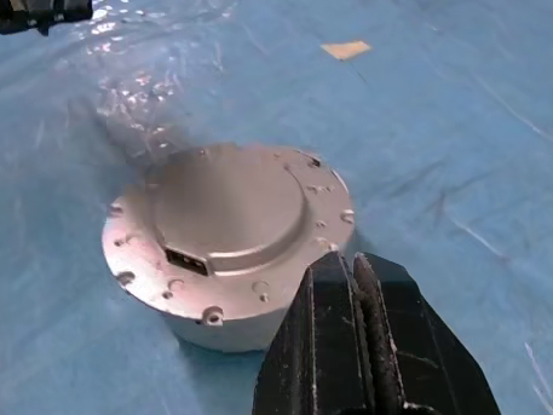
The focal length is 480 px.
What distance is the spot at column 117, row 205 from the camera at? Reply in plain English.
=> Estimated at 19.2 cm.
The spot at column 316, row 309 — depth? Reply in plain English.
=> Maybe 7.2 cm.
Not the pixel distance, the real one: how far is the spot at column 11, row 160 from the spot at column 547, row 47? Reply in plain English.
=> The distance is about 33.7 cm.
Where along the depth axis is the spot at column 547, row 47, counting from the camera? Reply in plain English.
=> The depth is 28.4 cm.
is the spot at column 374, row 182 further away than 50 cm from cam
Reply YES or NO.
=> NO.
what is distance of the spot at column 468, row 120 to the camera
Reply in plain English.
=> Its depth is about 25.5 cm.
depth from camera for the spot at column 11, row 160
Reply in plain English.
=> It's 30.4 cm away.
